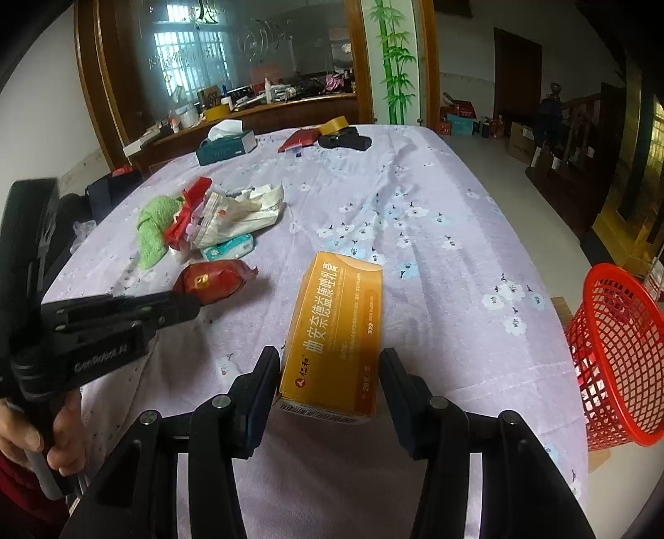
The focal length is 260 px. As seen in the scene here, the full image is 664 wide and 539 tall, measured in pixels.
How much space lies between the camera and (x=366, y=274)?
16.2 cm

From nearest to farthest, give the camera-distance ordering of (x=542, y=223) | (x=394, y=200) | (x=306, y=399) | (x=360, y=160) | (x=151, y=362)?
(x=306, y=399)
(x=151, y=362)
(x=394, y=200)
(x=360, y=160)
(x=542, y=223)

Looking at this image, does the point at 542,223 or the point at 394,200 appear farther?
the point at 542,223

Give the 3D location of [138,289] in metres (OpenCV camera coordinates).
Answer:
(-0.241, 0.004, 0.261)

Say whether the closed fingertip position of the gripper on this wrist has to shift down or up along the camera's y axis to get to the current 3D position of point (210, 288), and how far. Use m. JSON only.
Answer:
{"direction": "up", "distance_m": 0.035}

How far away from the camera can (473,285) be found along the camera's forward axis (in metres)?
0.195

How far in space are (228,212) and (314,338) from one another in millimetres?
177

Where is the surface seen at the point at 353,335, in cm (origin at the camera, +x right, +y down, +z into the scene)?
(1.3, 2.5, 12.9)

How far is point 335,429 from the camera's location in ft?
0.454

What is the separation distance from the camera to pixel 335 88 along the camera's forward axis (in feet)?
2.385

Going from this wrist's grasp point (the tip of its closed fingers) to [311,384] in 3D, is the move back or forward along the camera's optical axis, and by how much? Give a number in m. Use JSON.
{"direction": "back", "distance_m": 0.023}

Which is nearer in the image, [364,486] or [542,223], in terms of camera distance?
[364,486]

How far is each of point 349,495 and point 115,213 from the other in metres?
0.787

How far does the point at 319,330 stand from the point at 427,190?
0.287 metres

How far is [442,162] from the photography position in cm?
38.6

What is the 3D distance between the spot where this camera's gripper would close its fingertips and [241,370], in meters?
0.084

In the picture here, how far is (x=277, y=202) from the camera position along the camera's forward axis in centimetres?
28.5

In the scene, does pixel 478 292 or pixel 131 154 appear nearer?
pixel 478 292

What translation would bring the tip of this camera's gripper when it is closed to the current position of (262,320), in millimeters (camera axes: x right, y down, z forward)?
(-55, -8, 76)

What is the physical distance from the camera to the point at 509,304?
0.171 metres

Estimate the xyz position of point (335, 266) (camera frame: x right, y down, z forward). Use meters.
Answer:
(0.005, -0.012, 0.158)

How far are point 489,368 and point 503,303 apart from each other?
6.2 cm

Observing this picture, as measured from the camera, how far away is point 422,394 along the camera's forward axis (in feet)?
0.265

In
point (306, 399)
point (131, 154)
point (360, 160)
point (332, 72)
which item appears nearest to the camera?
point (306, 399)

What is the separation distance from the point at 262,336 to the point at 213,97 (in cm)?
116.1

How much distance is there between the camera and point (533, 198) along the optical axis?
1672mm

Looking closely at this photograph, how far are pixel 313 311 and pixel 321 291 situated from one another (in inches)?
0.60
